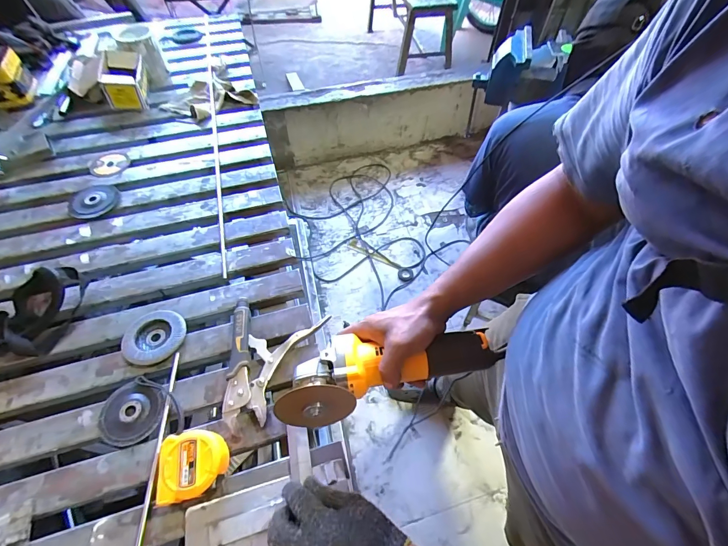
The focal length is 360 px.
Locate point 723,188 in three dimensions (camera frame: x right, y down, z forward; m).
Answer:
(0.187, -0.044, 0.182)

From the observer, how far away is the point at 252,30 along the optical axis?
89.33 inches

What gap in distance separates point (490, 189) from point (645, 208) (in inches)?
29.91

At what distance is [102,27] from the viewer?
1.119 meters

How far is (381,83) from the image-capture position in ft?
6.038

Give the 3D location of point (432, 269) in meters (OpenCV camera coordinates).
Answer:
(0.324, -0.015, 1.694)

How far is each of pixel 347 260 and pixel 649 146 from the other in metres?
1.543

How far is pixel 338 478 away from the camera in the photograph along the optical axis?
1.568 feet

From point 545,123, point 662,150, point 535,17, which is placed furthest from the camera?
point 535,17

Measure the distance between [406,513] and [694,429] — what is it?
1157mm

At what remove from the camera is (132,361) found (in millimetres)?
564

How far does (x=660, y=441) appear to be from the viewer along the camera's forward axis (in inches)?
9.82

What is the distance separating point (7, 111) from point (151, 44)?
1.217 feet

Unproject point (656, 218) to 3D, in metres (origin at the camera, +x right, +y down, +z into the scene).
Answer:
(0.193, -0.036, 0.232)

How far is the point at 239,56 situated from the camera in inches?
42.81

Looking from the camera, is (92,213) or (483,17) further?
(483,17)

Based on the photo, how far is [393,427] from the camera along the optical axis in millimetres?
1310

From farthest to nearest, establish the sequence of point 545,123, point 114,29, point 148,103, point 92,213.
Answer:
point 114,29 → point 148,103 → point 545,123 → point 92,213

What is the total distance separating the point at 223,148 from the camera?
0.859 meters

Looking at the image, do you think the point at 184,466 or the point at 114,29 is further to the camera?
the point at 114,29

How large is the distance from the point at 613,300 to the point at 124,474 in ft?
1.985

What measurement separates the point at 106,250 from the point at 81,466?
374mm

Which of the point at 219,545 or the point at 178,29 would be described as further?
the point at 178,29
